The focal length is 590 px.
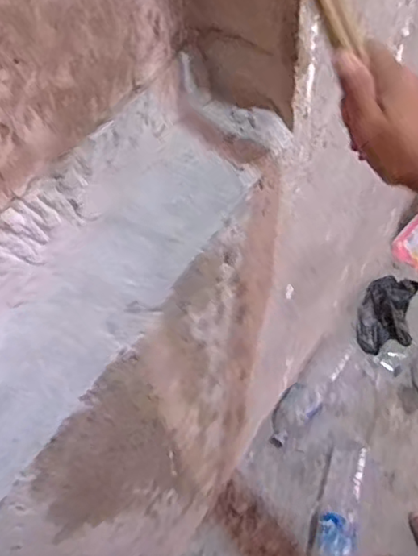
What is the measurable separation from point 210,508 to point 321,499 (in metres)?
0.25

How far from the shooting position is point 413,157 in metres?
0.46

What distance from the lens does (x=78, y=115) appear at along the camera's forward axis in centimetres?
51.0

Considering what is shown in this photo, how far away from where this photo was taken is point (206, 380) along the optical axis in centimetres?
78.0

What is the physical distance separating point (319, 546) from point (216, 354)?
69.6 centimetres

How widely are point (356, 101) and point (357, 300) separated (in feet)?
3.72

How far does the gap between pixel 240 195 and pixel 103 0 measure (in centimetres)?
21.2

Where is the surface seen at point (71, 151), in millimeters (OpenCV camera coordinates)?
(-120, -111, 525)

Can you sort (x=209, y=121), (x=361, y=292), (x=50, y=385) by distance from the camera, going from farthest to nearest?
(x=361, y=292) → (x=209, y=121) → (x=50, y=385)

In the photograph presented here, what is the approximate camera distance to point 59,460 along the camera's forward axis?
517 millimetres

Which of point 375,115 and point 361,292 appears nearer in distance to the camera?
point 375,115

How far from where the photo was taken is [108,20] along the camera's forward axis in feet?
1.59

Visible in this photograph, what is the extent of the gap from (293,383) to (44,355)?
0.92m

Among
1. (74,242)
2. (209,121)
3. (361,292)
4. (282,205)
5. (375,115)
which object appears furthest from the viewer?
(361,292)

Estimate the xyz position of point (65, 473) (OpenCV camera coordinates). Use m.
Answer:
(-0.129, 0.177, 0.532)

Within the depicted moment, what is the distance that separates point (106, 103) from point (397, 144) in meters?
0.25

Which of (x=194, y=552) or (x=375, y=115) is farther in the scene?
(x=194, y=552)

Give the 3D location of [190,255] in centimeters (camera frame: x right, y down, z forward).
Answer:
(-1.7, -2.1, 56.2)

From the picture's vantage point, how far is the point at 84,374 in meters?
0.51

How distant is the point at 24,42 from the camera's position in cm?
43.1

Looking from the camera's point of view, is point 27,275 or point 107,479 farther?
point 107,479

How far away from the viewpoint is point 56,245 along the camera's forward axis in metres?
0.55

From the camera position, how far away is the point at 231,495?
132.1 cm
